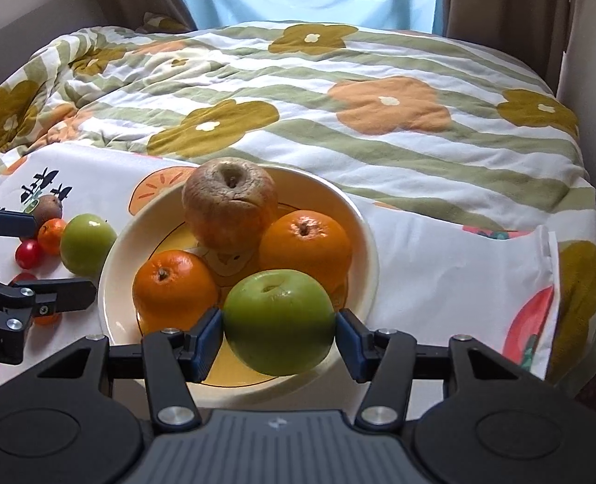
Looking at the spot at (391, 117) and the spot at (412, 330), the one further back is the spot at (391, 117).
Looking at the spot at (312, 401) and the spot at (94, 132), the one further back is the spot at (94, 132).
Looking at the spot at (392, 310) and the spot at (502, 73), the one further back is the spot at (502, 73).
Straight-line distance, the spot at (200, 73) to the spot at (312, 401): 101.8 cm.
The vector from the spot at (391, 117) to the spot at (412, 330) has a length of 57.2 cm.
